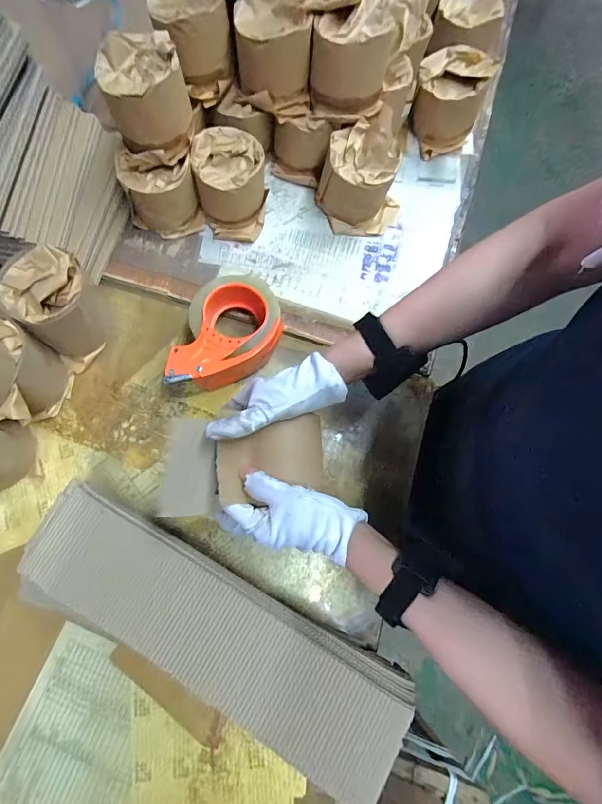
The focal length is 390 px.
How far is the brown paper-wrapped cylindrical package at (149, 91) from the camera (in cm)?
45.6
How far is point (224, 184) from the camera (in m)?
0.475
